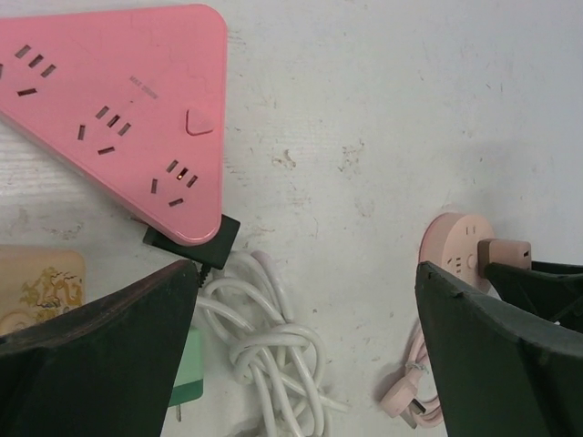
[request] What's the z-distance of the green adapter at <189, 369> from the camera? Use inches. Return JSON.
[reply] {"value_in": 9.8}
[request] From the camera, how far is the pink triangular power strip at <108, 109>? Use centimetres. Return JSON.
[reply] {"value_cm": 20.5}
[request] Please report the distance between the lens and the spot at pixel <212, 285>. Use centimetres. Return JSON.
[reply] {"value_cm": 26.4}
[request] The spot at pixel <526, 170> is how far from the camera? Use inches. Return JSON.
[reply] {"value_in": 20.2}
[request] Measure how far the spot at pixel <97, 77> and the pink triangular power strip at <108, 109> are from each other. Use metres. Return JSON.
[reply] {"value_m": 0.017}
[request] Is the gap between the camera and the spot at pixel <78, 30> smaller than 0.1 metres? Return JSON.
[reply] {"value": false}
